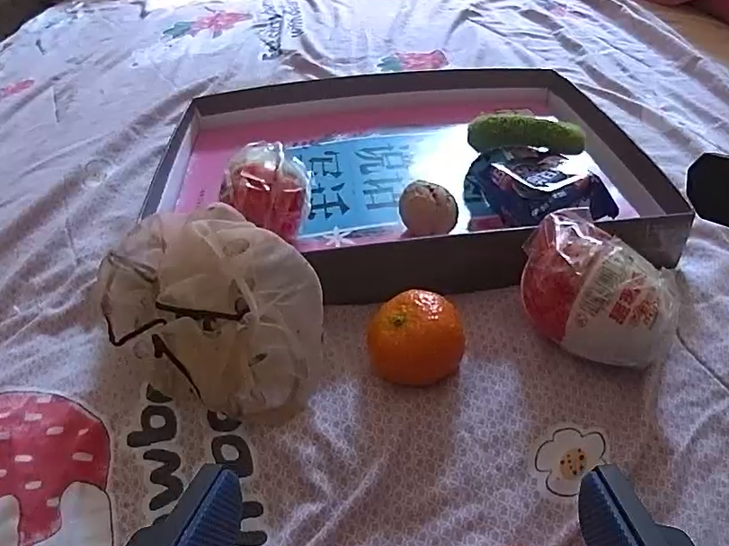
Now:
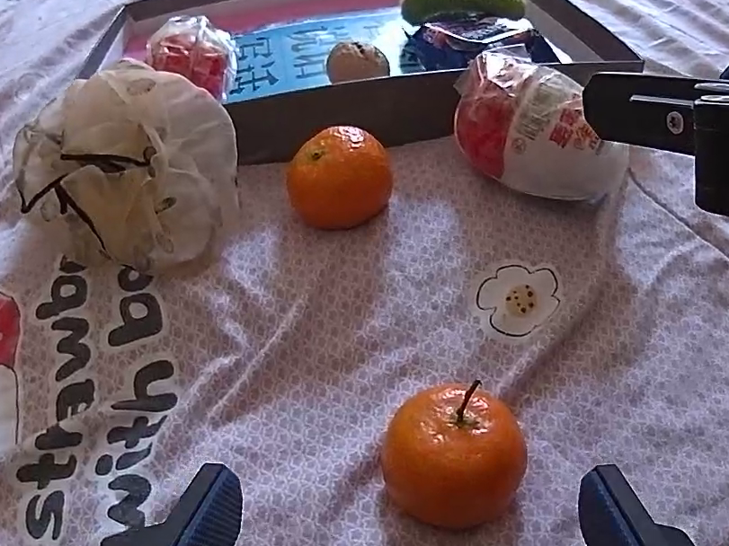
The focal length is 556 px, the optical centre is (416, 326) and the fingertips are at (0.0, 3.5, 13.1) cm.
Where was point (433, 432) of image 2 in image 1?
out of view
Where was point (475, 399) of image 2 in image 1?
out of view
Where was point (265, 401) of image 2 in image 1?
out of view
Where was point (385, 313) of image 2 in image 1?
[455, 472]
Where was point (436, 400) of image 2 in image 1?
out of view
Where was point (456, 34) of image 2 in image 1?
[521, 178]
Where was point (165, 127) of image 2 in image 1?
[254, 279]
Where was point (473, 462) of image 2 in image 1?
out of view
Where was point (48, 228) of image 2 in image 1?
[135, 358]
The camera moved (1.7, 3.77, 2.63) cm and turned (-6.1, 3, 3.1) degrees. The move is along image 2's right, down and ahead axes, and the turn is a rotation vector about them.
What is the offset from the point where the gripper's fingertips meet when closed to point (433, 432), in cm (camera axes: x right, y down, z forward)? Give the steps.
Match in image 1: out of view, so can't triangulate
Depth ≈ 13.7 cm
Right of the camera = (x - centre x) * depth / focal length = (433 - 416) * 13.7 / 556 = 0.4 cm
Down from the camera = (y - centre y) * depth / focal length = (432 - 326) * 13.7 / 556 = 2.6 cm
From the fingertips = (right, down, depth) - fingertips = (0.4, 2.6, 13.7) - (0.0, 3.5, 13.1) = (0.4, -0.9, 0.6) cm
Between the fingers? maybe
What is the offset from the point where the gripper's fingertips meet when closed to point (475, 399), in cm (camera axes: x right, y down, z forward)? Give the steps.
Match in image 1: out of view, so can't triangulate
Depth ≈ 14.4 cm
Right of the camera = (x - centre x) * depth / focal length = (475 - 416) * 14.4 / 556 = 1.5 cm
Down from the camera = (y - centre y) * depth / focal length = (399 - 326) * 14.4 / 556 = 1.9 cm
From the fingertips = (right, down, depth) - fingertips = (1.5, 1.9, 14.4) - (0.0, 3.5, 13.1) = (1.5, -1.6, 1.3) cm
Between the fingers? no
